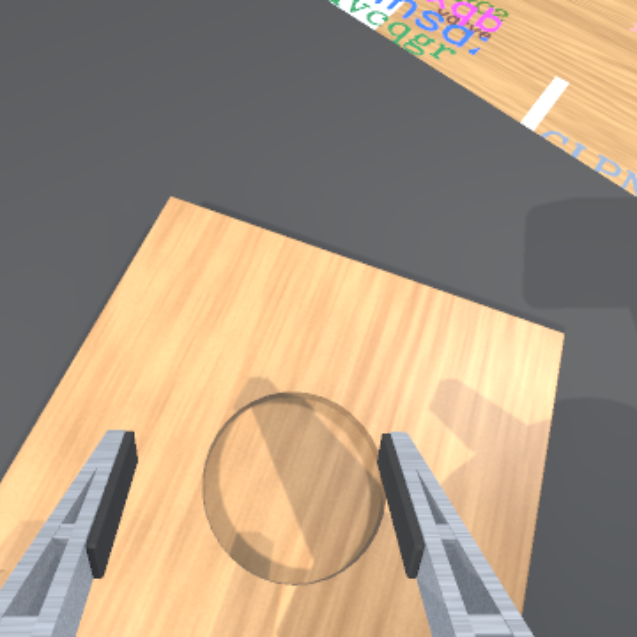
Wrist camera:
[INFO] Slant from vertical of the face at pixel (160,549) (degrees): 90
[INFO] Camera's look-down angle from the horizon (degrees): 65
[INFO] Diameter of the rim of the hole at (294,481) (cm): 5
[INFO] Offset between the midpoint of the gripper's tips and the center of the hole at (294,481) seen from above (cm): 1
